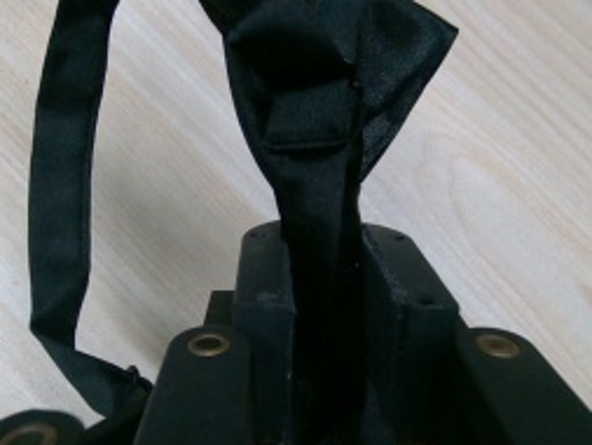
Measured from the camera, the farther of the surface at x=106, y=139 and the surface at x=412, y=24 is the surface at x=106, y=139.
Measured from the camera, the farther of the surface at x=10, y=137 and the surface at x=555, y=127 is the surface at x=555, y=127.
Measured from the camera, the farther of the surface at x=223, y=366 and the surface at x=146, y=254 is the surface at x=146, y=254.
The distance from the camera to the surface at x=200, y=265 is 17.3 cm.
